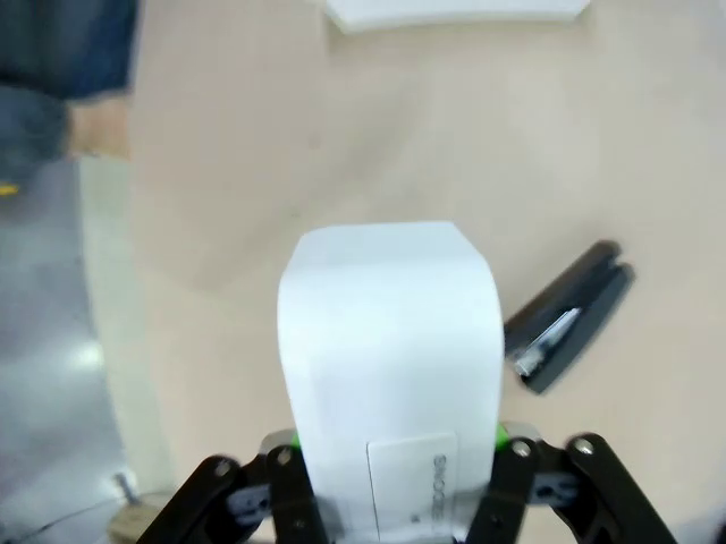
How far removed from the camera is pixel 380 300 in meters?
0.082

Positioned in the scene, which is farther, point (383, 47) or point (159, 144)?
point (159, 144)

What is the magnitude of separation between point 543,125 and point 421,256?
0.806 ft

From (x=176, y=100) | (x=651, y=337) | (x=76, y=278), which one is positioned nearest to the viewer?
(x=651, y=337)

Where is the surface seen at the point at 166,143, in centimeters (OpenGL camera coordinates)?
(-18.6, 13.6, -32.4)

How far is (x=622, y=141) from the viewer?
261 millimetres

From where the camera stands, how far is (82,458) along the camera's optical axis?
1418 millimetres

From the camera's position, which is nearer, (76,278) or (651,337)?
(651,337)

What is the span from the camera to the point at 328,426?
0.280ft

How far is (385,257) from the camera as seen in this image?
0.091 meters

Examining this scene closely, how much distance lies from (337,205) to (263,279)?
0.085m

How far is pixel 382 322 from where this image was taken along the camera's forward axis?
0.265ft

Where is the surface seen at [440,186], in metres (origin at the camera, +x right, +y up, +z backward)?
(0.051, 0.079, -0.292)

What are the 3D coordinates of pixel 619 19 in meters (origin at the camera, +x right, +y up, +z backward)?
(0.208, 0.229, -0.242)

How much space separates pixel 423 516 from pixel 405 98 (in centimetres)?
28.0

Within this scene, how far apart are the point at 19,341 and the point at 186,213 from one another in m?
1.824

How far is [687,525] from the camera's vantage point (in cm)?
28.4

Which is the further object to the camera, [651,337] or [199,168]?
[199,168]

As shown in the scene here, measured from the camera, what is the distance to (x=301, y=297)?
8.3 centimetres

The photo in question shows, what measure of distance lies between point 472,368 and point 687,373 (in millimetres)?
319

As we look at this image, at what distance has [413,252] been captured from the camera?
9.3cm

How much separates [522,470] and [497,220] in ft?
0.741

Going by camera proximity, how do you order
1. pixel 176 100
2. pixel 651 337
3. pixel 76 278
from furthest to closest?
pixel 76 278 > pixel 176 100 > pixel 651 337
